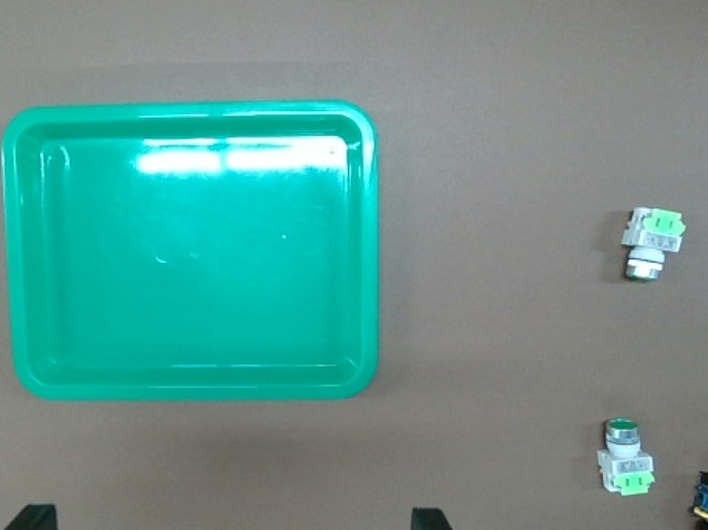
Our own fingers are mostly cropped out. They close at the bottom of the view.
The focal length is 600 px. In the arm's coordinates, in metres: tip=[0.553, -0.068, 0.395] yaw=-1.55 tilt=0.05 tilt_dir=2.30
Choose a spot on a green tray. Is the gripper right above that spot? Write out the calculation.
Green tray: pixel (192, 251)
Where the gripper would land: (279, 308)
Error right in the image ≈ -0.081 m
Error up in the image ≈ 0.055 m
Image right, in the arm's axes = (cos(yaw), sin(yaw)) = (cos(-1.55), sin(-1.55)) = (0.021, -1.000)
Image up, in the arm's axes = (-sin(yaw), cos(yaw)) = (1.000, 0.021)
Move = error right × image right + error up × image up = -0.081 × (0.021, -1.000) + 0.055 × (1.000, 0.021) = (0.053, 0.082) m
New position = tip + move = (0.553, -0.068) + (0.053, 0.082) = (0.606, 0.014) m
Length of the move = √(0.053² + 0.082²) = 0.098 m
Lined up (within 0.02 m)? 0.098 ≥ 0.02, so no
